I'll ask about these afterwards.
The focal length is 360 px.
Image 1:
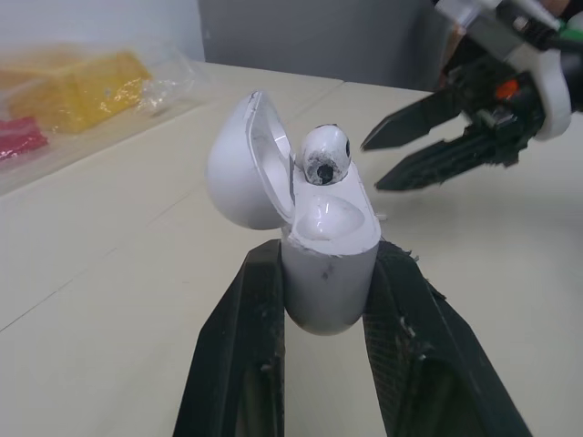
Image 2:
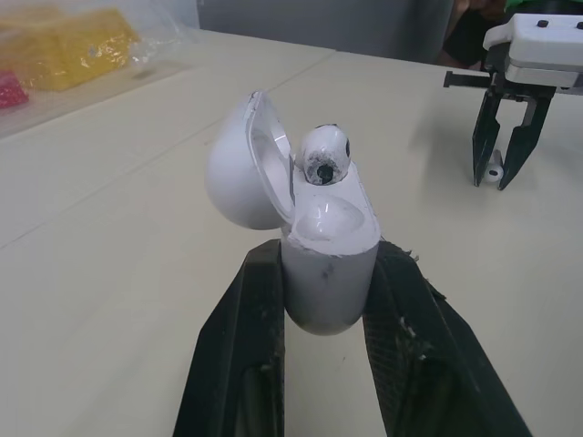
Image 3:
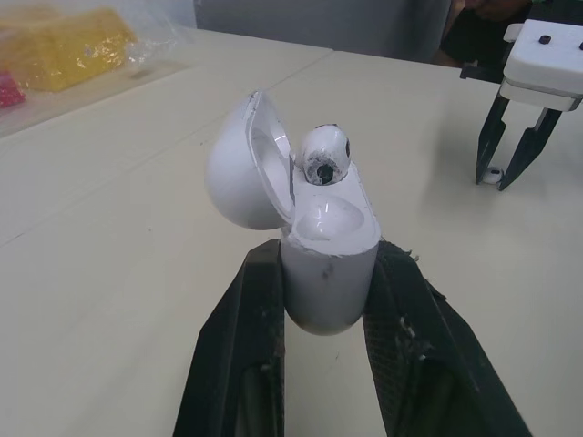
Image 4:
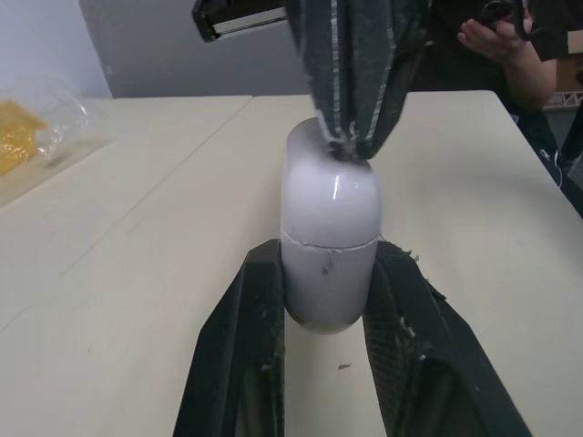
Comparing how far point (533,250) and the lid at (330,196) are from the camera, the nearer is the lid at (330,196).
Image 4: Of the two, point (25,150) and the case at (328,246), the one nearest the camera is the case at (328,246).
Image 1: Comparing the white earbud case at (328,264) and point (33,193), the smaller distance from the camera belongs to the white earbud case at (328,264).
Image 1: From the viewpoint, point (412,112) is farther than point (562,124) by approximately 53 mm.
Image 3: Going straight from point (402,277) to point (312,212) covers 22 mm.
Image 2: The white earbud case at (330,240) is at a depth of 69 mm.
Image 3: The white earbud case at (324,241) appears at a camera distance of 69 mm.
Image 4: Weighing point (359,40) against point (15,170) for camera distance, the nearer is point (359,40).
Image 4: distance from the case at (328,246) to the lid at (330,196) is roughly 9 mm
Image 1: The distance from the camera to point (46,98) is 404 mm.
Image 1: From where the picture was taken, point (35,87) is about 398 mm away.
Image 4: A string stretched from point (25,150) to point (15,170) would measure 29 mm.
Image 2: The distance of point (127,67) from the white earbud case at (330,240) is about 531 mm.
